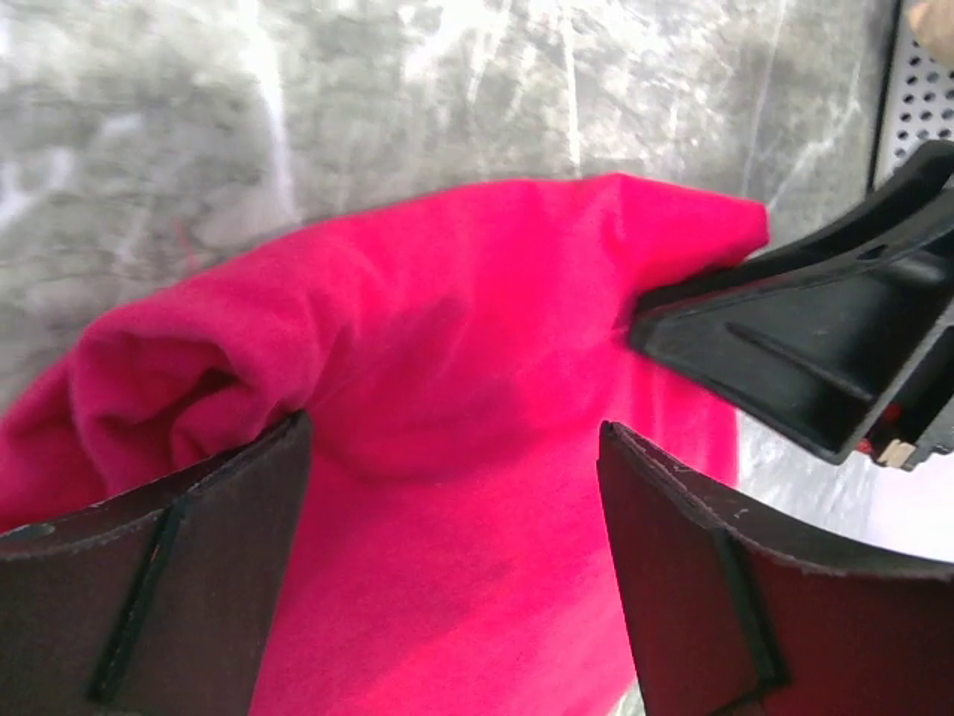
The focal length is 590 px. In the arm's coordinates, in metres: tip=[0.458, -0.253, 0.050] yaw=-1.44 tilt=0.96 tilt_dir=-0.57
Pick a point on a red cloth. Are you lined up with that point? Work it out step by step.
Red cloth: at (444, 328)
Spot straight below the gripper: (406, 414)
Offset right in the image ≈ 0.011 m
Offset up in the image ≈ 0.024 m
Image right, in the arm's axes = (cos(yaw), sin(yaw)) = (cos(-1.44), sin(-1.44)) = (0.130, -0.991)
Image up, in the arm's axes = (-sin(yaw), cos(yaw)) = (0.991, 0.130)
Move = offset right * image right + offset up * image up = 0.011 * (0.130, -0.991) + 0.024 * (0.991, 0.130) = (0.025, -0.008) m
New position = tip + move = (0.458, -0.253) + (0.025, -0.008) = (0.483, -0.261) m
Length of the move = sqrt(0.025^2 + (-0.008)^2) = 0.026 m
Lined up (within 0.02 m)? 0.026 >= 0.02, so no
